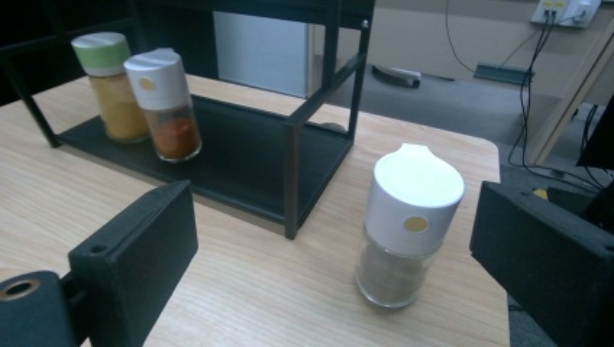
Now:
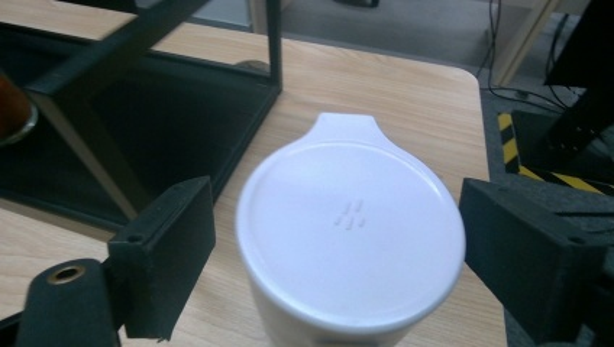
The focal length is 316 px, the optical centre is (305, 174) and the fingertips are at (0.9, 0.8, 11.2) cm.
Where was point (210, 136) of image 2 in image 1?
[307, 168]
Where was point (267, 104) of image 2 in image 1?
[345, 151]
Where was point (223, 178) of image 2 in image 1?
[318, 193]
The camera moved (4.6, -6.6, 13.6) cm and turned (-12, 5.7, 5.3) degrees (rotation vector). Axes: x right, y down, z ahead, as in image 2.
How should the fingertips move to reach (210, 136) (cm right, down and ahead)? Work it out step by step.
In image 1: (307, 168)
Lens distortion: small
Without the rotation = (307, 168) rotated by (12, -5.7, -5.3) degrees = (271, 102)
Disparity in x = 271 - 210 = 61 px
Pixels from centre = 271 - 305 = -34 px
Depth = (focal length * move right - pixels from centre * move ahead) / disparity = (316 * 4.6 - (-34) * 13.6) / 61 = (1453.6 - (-462.4)) / 61 = 1916 / 61 = 31.4 cm
Right of the camera = (x - centre x) * depth / focal length = (210 - 305) * 31.4 / 316 = -9.4 cm
Down from the camera = (y - centre y) * depth / focal length = (136 - 174) * 31.4 / 316 = -3.8 cm
From the fingertips = (right, down, depth) - fingertips = (-9.4, -3.8, 31.4) - (0.9, 0.8, 11.2) = (-10.3, -4.6, 20.2) cm
If I closed now, would that point be between the fingertips? no
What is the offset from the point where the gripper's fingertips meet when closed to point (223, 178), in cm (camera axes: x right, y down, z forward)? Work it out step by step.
In image 1: (318, 193)
Lens distortion: small
Without the rotation = (318, 193) rotated by (12, -5.7, -5.3) degrees = (285, 127)
Disparity in x = 285 - 223 = 62 px
Pixels from centre = 285 - 305 = -20 px
Depth = (focal length * move right - pixels from centre * move ahead) / disparity = (316 * 4.6 - (-20) * 13.6) / 62 = (1453.6 - (-272)) / 62 = 1725.6 / 62 = 27.8 cm
Right of the camera = (x - centre x) * depth / focal length = (223 - 305) * 27.8 / 316 = -7.2 cm
Down from the camera = (y - centre y) * depth / focal length = (178 - 174) * 27.8 / 316 = 0.4 cm
From the fingertips = (right, down, depth) - fingertips = (-7.2, 0.4, 27.8) - (0.9, 0.8, 11.2) = (-8.1, -0.4, 16.6) cm
If I closed now, would that point be between the fingertips? no
